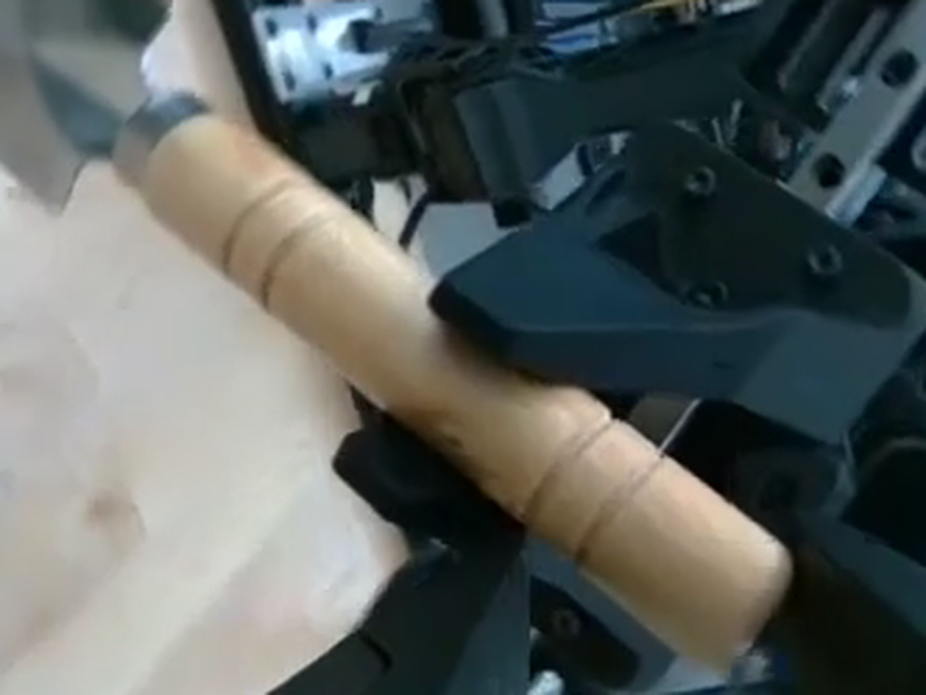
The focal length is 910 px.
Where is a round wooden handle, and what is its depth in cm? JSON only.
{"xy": [573, 473], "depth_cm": 9.8}
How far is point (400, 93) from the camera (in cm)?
52.4
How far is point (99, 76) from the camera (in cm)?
11.8
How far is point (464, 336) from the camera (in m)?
0.104
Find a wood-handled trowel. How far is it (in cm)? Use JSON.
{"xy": [23, 26], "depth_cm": 11.7}
